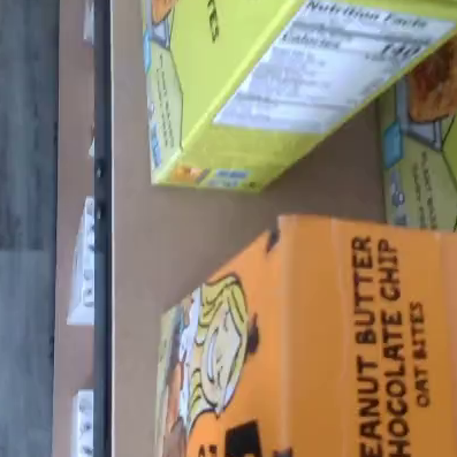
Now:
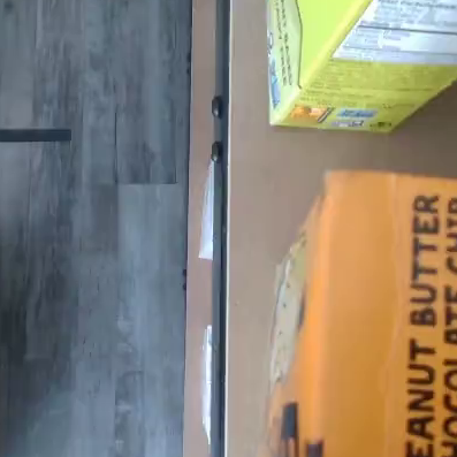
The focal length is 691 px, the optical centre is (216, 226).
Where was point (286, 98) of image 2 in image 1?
[167, 159]
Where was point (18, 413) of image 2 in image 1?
out of view
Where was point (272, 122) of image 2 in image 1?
[153, 181]
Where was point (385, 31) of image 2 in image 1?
[257, 102]
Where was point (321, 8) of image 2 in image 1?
[201, 80]
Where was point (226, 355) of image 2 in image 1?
[112, 405]
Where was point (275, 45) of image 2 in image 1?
[156, 112]
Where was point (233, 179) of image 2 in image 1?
[117, 234]
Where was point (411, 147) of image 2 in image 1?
[278, 206]
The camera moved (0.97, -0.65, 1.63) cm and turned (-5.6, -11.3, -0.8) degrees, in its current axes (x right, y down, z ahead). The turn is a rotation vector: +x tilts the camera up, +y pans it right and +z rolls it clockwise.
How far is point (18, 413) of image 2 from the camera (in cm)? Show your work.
Same point in image 1: out of view, so can't triangulate
Depth ≈ 94.0 cm
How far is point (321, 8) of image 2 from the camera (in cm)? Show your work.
Same point in image 1: (201, 80)
Lens distortion: small
Without the rotation = (201, 80) rotated by (5.6, 11.3, 0.8) degrees = (343, 5)
Shift in x = 343 - 321 = 22 px
Pixels from centre = 343 - 216 = 127 px
Depth = (focal length × move right - pixels from centre × move ahead) / shift = (691 × 0.97 - 127 × 1.63) / 22 = (670.27 - 207.01) / 22 = 463.26 / 22 = 21.1 cm
